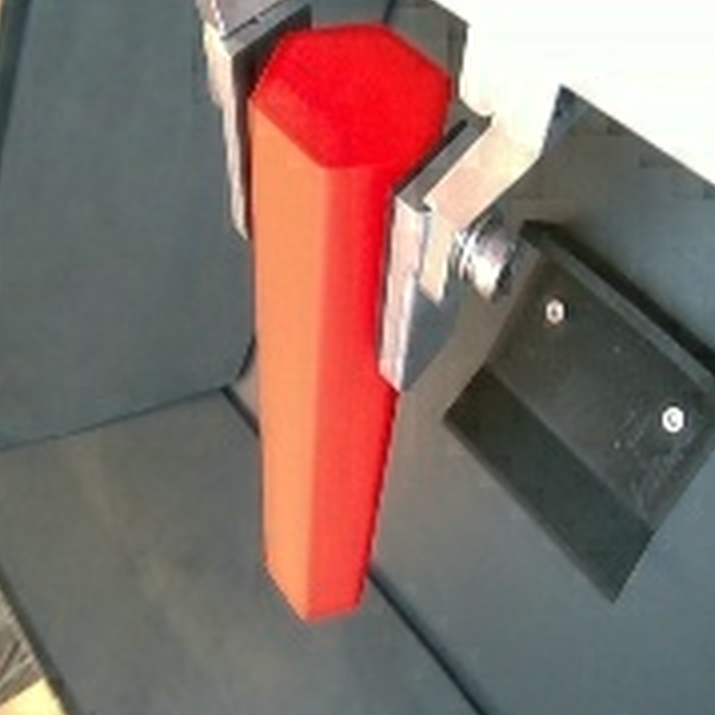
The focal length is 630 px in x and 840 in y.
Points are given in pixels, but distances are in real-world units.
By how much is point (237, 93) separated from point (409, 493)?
33.4 cm

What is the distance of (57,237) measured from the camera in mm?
435

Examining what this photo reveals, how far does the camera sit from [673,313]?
350mm

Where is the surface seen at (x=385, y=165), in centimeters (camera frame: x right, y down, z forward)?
(0.5, -2.6, 11.5)

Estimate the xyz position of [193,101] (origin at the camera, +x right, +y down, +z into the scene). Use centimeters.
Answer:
(-10.9, -12.8, 41.2)

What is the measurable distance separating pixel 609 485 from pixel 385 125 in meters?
0.30

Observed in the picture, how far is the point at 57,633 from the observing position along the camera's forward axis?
0.44 metres

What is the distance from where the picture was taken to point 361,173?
0.11 meters

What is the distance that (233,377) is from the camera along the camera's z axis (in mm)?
501

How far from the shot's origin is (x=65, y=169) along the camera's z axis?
0.42m

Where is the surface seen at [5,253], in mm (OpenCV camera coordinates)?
(-255, -57, 434)

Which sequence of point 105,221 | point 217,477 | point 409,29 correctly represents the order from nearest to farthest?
1. point 409,29
2. point 105,221
3. point 217,477

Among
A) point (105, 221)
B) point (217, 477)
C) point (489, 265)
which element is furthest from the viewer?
point (217, 477)

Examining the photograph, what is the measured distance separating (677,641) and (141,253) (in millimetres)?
393

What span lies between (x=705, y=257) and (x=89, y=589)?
1.425ft

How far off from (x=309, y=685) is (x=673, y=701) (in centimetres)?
22.4

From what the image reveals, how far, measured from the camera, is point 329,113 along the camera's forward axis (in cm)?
12.0

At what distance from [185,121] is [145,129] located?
0.03 m

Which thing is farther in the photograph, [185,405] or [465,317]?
[185,405]

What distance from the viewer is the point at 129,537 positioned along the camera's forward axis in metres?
0.47

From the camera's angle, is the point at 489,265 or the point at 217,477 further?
the point at 217,477

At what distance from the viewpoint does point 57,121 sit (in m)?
0.41
